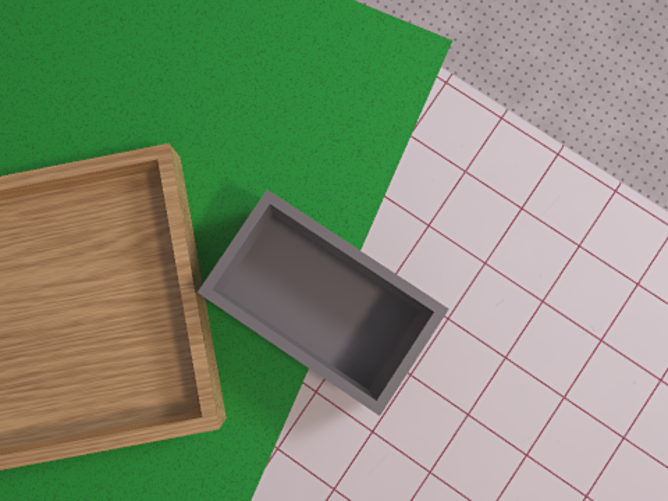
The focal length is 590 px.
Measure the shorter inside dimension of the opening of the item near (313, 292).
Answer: Roughly 2.3 inches.
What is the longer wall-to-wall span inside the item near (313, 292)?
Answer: Roughly 4.4 inches.
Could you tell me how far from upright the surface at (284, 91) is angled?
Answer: Roughly 90 deg.
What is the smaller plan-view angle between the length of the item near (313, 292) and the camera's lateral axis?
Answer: Roughly 33 deg.
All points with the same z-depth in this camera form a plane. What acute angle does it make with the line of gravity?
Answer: Roughly 84 deg.
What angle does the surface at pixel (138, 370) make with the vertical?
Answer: Roughly 90 deg.
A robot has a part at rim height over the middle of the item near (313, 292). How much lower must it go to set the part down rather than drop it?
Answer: Roughly 1.7 inches.
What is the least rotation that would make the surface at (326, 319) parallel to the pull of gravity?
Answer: Roughly 90 deg.
